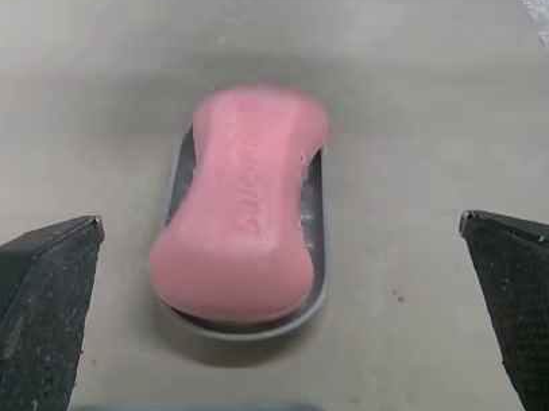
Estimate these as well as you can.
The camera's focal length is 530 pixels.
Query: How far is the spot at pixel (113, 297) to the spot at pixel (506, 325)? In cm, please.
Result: Just about 12 cm.
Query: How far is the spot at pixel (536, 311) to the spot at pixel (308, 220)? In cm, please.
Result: Just about 11 cm.
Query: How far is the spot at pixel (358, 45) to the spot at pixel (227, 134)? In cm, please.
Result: Just about 11 cm.
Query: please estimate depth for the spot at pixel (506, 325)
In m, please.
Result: The camera is 0.09 m from the spot at pixel (506, 325).
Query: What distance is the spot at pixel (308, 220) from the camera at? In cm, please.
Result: It's roughly 18 cm from the lens.
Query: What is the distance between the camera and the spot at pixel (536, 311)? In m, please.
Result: I'd say 0.08 m.
